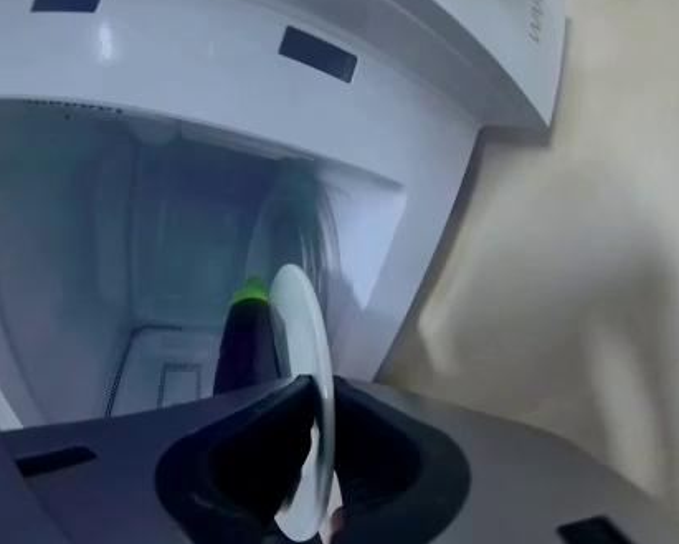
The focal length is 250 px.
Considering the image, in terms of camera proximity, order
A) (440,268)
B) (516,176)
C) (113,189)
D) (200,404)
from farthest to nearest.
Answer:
(113,189) → (440,268) → (516,176) → (200,404)

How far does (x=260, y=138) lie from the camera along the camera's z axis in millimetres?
66

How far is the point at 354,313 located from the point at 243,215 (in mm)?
268

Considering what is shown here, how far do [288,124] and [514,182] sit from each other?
105 millimetres

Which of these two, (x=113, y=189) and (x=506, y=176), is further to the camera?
(x=113, y=189)

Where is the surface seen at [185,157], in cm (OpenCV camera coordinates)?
(-19.1, -14.2, 25.9)

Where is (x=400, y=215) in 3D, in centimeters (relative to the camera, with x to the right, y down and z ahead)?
(2.6, -2.3, 10.2)

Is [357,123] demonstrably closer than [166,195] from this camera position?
Yes

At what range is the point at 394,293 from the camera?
0.122 metres

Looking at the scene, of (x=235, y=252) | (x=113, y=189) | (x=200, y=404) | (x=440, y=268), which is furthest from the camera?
(x=235, y=252)

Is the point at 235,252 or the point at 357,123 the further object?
the point at 235,252

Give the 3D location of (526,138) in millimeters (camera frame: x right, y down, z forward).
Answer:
(90, -61, 95)

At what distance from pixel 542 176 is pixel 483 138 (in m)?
0.040

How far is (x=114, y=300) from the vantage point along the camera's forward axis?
25.0 centimetres

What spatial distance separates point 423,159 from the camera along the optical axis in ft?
0.307

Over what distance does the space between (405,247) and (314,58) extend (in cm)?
8.2

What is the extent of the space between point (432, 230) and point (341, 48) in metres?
0.084

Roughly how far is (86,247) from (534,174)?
36.5cm

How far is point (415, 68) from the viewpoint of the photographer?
7.0 cm

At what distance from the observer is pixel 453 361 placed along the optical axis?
12.5 cm

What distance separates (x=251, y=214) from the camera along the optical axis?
33.2cm

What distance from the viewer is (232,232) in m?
0.334

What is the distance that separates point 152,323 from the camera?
1.053 feet
